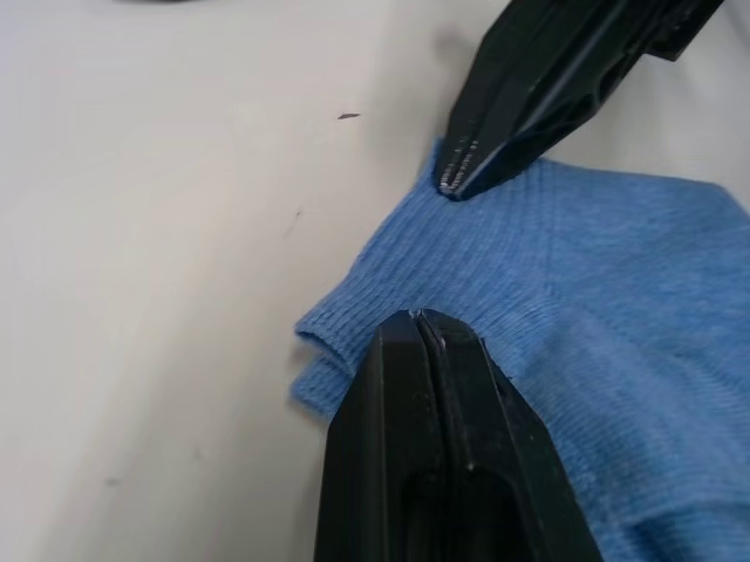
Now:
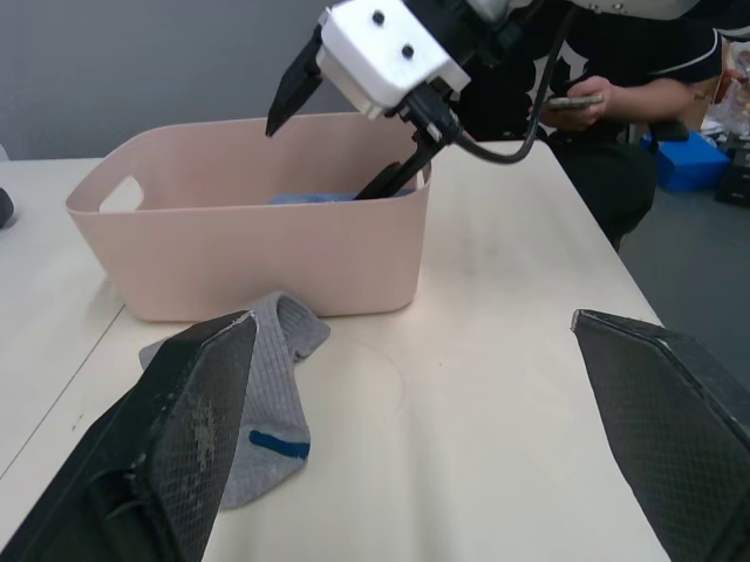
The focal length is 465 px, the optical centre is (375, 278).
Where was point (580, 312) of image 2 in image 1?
on the gripper
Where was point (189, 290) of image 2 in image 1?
out of view
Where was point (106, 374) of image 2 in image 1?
out of view
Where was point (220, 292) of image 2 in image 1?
out of view
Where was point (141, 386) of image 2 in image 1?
on the gripper
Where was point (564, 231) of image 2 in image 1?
out of view
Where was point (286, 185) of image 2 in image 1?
out of view
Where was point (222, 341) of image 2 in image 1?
on the gripper
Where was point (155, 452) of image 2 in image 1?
on the gripper
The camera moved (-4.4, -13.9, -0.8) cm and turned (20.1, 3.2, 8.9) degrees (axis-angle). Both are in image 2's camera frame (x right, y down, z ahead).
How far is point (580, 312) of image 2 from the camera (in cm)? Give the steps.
Same point in image 1: it moves with the camera, so can't triangulate
Depth ≈ 9.9 cm
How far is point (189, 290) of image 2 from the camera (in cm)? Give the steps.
Same point in image 1: out of view, so can't triangulate
Depth ≈ 29.8 cm
